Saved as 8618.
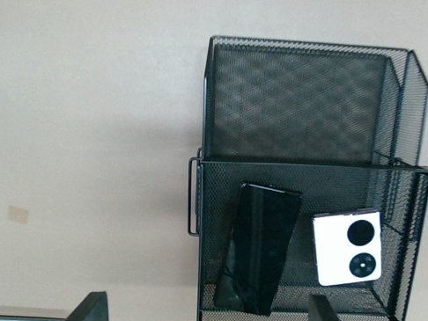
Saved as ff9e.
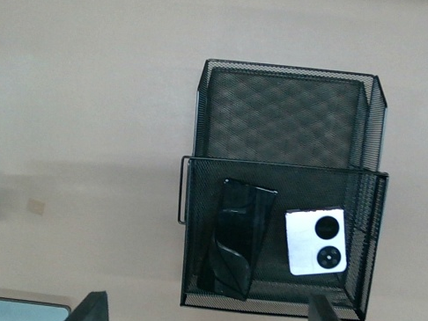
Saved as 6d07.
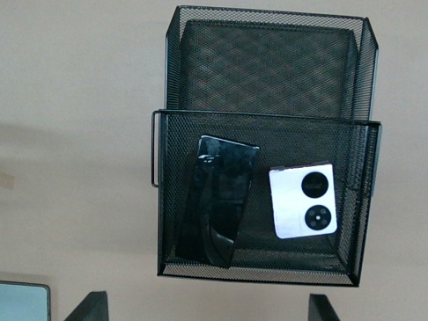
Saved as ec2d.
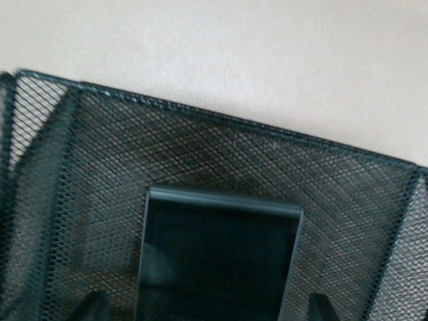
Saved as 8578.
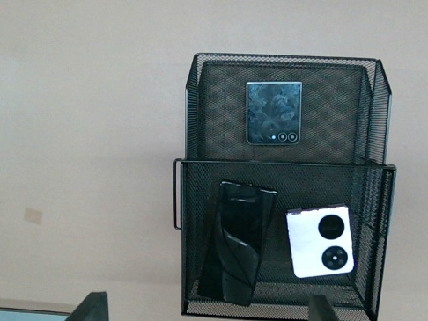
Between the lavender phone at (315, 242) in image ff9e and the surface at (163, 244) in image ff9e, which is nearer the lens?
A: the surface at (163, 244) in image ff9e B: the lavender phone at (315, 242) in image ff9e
B
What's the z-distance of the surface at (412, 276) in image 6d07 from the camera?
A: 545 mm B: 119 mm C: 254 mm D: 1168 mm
A
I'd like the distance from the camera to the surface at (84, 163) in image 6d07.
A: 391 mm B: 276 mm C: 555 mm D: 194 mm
C
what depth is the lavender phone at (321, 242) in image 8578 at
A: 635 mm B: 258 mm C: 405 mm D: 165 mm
C
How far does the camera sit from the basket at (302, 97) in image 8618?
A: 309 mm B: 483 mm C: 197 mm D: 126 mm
B
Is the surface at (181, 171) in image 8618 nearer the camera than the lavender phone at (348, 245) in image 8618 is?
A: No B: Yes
A
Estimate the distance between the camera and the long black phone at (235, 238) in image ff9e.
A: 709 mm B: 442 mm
B
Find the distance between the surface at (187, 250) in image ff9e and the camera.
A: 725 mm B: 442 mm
B
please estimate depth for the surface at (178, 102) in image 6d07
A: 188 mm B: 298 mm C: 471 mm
C
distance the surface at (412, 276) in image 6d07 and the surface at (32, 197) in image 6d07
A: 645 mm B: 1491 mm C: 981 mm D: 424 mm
A
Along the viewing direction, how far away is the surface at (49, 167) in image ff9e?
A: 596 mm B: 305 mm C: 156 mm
A
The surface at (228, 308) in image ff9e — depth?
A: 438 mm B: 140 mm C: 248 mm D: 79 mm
A
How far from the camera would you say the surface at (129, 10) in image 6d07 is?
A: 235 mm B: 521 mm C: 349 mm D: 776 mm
B
